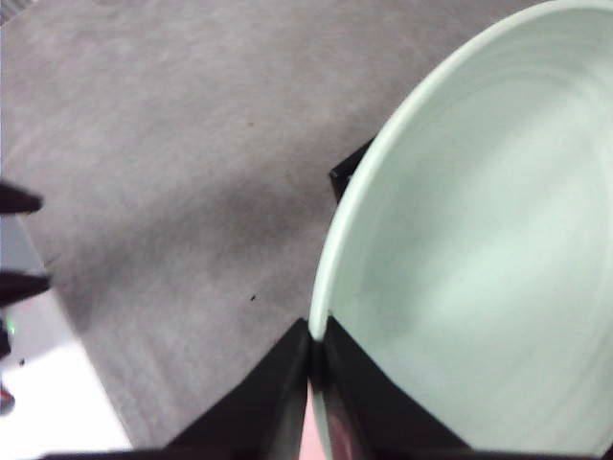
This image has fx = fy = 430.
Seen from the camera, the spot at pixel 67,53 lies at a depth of 0.50 m.
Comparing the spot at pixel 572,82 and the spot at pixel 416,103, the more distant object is the spot at pixel 572,82.
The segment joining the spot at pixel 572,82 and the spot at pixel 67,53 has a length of 0.54 m.
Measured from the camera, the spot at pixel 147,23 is 0.50 m away.
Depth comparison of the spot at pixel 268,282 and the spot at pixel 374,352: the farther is the spot at pixel 268,282.
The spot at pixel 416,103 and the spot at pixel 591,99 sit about 0.09 m from each other.
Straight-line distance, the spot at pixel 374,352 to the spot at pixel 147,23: 0.49 m.
